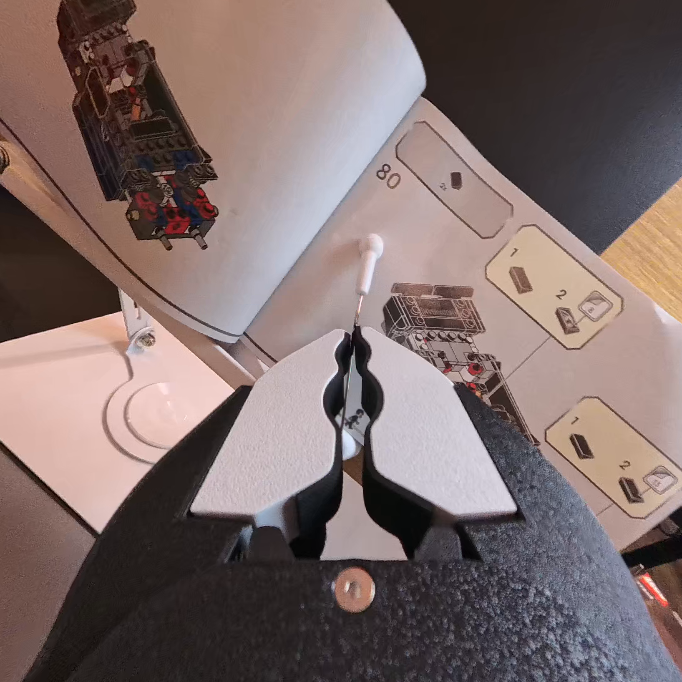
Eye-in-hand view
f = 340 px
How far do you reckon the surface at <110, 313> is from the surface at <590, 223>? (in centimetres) Close to 37 centimetres.
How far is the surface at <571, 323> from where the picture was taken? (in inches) That's 5 inches.
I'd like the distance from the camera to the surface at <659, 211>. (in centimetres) It's about 13 centimetres away.
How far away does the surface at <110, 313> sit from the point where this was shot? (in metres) Depth: 0.33 metres.
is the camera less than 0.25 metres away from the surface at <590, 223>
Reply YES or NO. YES
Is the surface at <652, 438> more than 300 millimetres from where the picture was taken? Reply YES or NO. NO
